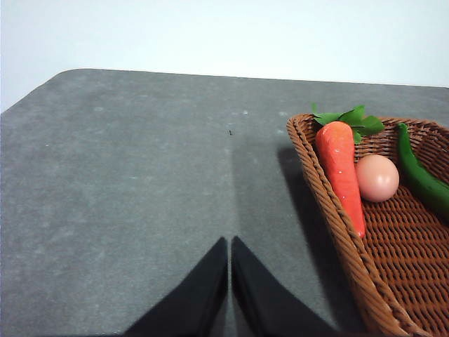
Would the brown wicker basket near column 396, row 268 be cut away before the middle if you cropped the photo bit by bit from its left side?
No.
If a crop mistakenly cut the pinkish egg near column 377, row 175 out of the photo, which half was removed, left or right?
Right.
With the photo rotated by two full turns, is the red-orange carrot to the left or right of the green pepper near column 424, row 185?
Left.
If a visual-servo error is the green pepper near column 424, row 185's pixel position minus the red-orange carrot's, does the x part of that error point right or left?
Right.
